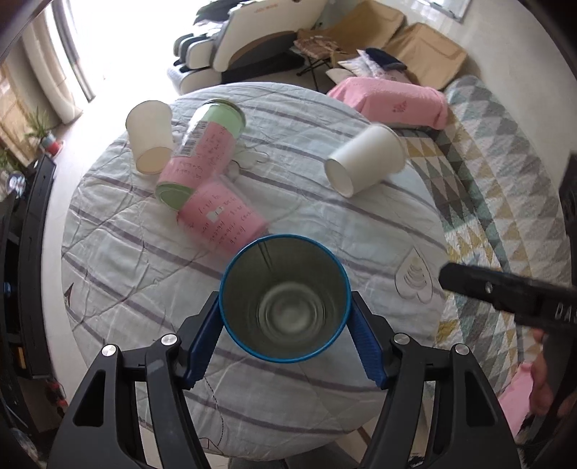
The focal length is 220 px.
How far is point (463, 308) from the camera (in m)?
0.56
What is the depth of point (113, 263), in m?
0.20
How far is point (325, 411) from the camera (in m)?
0.17
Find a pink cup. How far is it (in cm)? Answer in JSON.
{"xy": [215, 215], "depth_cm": 17.9}
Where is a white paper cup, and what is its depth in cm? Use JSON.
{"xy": [375, 153], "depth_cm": 22.7}
